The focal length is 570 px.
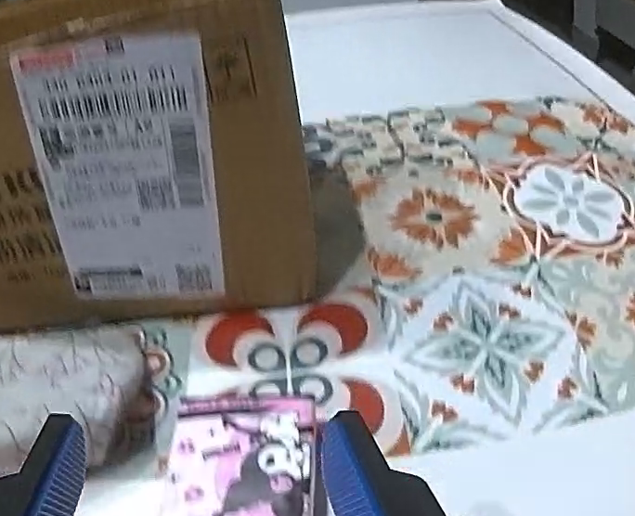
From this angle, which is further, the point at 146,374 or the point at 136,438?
the point at 146,374

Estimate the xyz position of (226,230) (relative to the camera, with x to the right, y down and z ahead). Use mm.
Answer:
(-39, -12, 244)

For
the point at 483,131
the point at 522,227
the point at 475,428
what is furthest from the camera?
the point at 483,131

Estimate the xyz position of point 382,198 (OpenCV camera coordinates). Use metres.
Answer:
(0.040, -0.036, 0.346)

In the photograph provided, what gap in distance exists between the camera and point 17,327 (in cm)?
27.3

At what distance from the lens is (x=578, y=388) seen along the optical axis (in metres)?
0.228

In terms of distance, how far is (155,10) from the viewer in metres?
0.181

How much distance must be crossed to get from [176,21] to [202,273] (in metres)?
0.117

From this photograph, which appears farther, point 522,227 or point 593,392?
point 522,227

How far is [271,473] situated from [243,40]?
5.88 inches

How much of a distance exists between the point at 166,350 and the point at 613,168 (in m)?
0.310

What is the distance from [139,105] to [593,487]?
228 millimetres

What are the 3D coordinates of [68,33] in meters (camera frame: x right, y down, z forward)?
(-0.086, -0.082, 0.181)

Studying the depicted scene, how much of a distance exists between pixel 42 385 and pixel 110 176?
0.091 metres

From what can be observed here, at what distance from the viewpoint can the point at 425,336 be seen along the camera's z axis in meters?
0.260

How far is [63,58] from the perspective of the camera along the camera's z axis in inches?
7.33

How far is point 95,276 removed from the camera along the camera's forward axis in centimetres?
25.4

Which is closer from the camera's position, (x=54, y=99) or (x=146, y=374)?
(x=54, y=99)

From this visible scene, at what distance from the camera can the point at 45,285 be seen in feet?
0.837

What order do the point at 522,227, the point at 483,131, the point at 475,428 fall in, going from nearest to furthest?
the point at 475,428
the point at 522,227
the point at 483,131

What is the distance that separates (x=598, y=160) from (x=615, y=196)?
4.1 centimetres

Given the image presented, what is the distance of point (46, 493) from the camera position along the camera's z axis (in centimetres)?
8.6

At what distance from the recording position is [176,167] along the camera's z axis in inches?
8.73
